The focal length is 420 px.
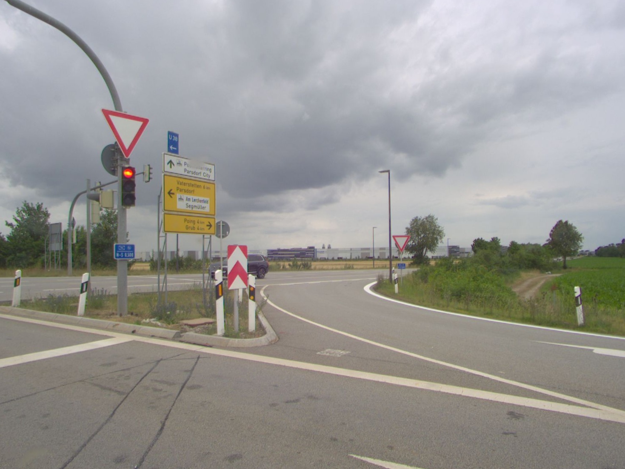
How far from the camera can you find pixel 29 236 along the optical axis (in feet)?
127

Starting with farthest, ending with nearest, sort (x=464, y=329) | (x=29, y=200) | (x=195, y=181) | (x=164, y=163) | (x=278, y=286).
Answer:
(x=29, y=200)
(x=278, y=286)
(x=195, y=181)
(x=164, y=163)
(x=464, y=329)

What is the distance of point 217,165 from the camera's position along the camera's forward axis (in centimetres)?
1388

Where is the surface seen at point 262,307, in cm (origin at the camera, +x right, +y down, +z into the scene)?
(-118, 163, 964)

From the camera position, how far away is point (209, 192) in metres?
13.6

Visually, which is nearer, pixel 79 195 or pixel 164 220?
pixel 164 220

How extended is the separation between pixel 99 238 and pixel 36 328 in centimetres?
3371

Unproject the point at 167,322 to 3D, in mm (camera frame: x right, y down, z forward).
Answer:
(-2819, 1646, 7963)

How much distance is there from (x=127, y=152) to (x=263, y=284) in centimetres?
1530

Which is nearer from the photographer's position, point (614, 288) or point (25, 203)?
point (614, 288)

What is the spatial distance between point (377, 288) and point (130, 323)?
17175 mm

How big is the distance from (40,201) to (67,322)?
39.1 meters

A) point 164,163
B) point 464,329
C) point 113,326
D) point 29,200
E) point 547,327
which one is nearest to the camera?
point 113,326

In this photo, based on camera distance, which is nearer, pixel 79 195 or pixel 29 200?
pixel 79 195

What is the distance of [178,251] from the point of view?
123 feet

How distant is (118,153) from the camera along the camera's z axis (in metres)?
10.0

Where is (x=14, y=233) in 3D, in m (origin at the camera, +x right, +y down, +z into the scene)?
(-28.68, -0.12, 39.32)

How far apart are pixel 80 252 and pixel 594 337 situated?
40.4 meters

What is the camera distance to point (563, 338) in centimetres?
857

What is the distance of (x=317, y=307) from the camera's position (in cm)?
1287

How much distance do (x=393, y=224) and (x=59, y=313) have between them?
2041 cm

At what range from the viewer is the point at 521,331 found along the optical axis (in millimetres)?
9409

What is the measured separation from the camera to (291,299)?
15321 mm
